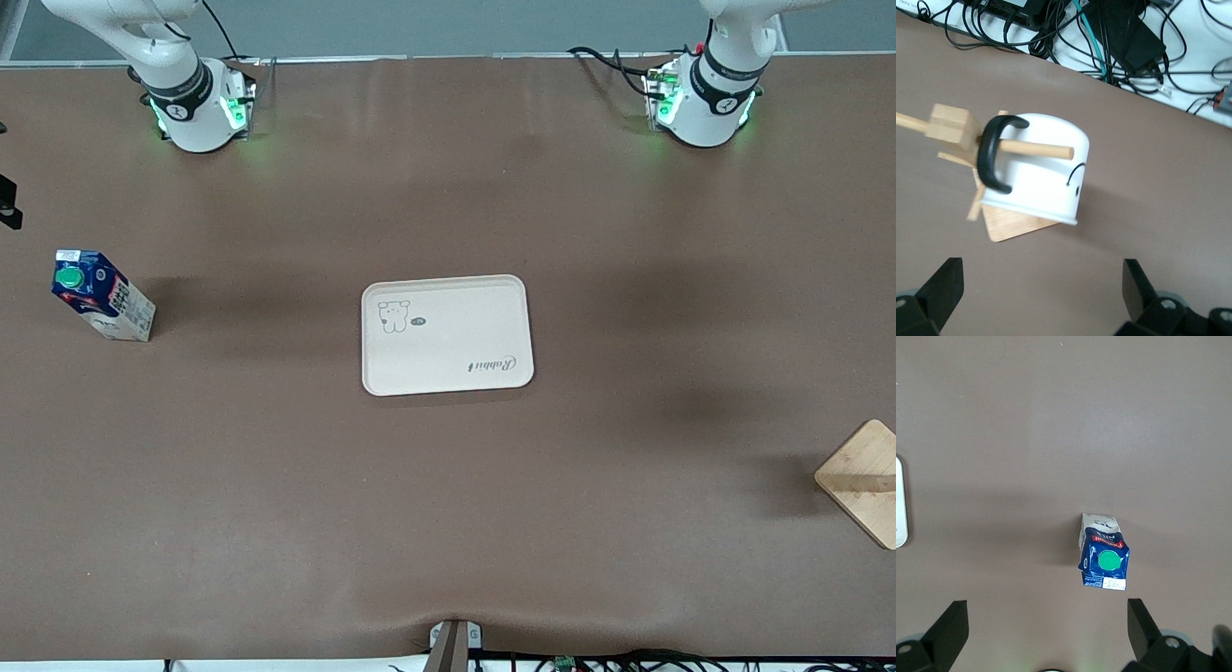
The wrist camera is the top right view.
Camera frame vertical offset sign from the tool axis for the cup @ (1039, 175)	Up.
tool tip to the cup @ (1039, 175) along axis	6.6 cm.
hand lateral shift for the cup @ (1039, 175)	Left: 0.6 cm.
